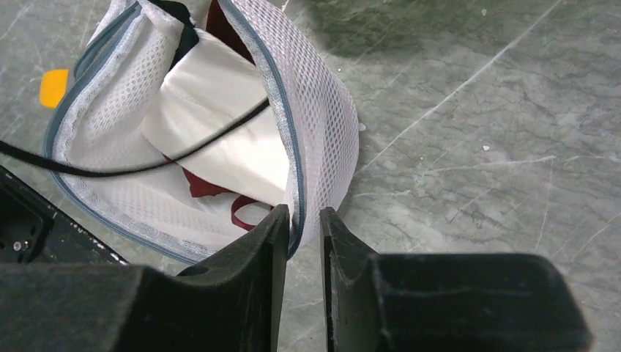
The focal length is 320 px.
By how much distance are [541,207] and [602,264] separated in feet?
0.173

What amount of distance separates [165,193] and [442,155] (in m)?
0.207

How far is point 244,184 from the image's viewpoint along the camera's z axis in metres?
0.224

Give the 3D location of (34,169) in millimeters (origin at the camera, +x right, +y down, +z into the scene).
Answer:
(-324, -5, 362)

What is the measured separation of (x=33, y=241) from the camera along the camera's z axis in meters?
0.342

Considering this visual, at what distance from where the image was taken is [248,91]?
0.208 m

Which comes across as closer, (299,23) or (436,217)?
(436,217)

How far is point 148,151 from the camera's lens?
217 mm

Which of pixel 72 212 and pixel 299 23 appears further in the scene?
pixel 72 212

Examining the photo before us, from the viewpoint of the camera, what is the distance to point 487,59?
0.808 feet

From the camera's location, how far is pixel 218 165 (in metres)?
0.221

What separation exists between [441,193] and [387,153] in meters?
0.053

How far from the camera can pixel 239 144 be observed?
21.7 cm

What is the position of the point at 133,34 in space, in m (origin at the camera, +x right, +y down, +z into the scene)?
(-0.109, -0.084, 0.189)

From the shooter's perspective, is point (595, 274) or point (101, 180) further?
point (595, 274)

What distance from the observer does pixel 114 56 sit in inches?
7.37

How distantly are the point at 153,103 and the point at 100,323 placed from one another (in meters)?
0.208
